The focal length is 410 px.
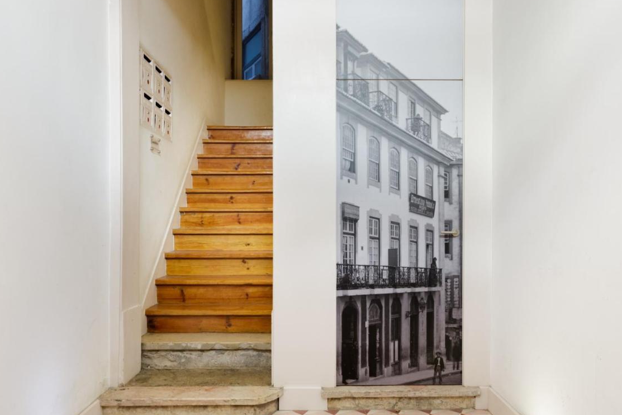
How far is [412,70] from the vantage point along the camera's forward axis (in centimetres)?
233

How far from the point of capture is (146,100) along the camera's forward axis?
274 centimetres

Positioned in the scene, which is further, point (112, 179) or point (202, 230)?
point (202, 230)

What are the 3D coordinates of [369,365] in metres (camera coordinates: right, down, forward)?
(0.32, 0.88, 2.29)

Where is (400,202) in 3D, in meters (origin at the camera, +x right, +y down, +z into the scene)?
(0.50, -0.03, 2.32)

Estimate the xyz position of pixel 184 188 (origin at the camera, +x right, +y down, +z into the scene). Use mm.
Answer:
(-1115, -165, 3599)

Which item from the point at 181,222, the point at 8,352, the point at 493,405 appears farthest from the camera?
the point at 181,222

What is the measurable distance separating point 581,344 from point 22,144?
87.9 inches

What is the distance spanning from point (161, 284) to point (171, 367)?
23.7 inches

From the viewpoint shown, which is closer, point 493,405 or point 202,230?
point 493,405

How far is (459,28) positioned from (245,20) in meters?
4.69

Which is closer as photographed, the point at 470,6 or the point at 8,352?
the point at 8,352

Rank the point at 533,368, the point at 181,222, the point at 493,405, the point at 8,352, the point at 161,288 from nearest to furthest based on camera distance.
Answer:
the point at 8,352
the point at 533,368
the point at 493,405
the point at 161,288
the point at 181,222

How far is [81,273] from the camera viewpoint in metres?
1.97

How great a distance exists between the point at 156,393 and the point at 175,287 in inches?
33.7

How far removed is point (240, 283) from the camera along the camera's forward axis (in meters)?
2.83

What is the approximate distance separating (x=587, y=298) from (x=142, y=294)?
94.4 inches

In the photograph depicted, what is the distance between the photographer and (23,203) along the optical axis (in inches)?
61.6

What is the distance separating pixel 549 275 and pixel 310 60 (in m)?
1.57

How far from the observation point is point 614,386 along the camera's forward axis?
4.53 feet

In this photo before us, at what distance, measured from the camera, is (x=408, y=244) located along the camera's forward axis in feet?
7.62

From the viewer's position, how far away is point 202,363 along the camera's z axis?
248cm

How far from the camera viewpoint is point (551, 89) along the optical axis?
174cm
